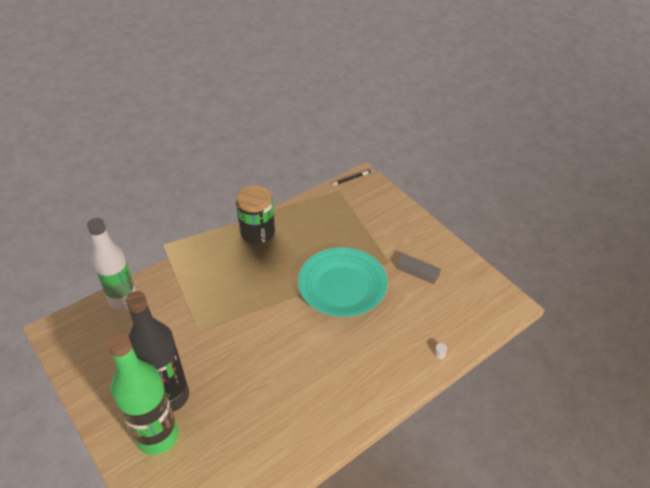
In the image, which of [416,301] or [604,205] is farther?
[604,205]

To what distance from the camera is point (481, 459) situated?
186.5 centimetres

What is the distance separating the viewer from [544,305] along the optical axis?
2.265 meters

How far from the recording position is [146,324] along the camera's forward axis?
1019mm

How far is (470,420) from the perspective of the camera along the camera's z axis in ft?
6.403

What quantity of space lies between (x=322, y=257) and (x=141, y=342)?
50.6 cm

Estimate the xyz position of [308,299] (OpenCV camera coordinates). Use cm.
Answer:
(-3.6, 12.0, 133.8)

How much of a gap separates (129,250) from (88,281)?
0.191 metres

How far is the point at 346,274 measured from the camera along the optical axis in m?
1.410

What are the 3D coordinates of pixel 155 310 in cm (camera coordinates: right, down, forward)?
(-36.0, 14.1, 134.6)

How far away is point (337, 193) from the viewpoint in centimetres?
160.1

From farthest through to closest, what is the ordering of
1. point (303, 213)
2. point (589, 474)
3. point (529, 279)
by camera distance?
point (529, 279) → point (589, 474) → point (303, 213)

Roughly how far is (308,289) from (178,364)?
352 millimetres

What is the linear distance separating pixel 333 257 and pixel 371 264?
0.092 metres

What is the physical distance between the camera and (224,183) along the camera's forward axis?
8.866 feet

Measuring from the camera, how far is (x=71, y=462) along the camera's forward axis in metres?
1.867

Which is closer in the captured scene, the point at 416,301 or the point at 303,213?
the point at 416,301

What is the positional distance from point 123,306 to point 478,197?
1.750 meters

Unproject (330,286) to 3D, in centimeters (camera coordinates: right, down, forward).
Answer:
(1.2, 9.4, 138.7)

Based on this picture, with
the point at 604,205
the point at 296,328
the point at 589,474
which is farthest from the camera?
the point at 604,205

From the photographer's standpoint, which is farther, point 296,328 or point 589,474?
point 589,474

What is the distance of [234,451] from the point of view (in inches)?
44.59

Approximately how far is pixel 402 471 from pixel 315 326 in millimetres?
768
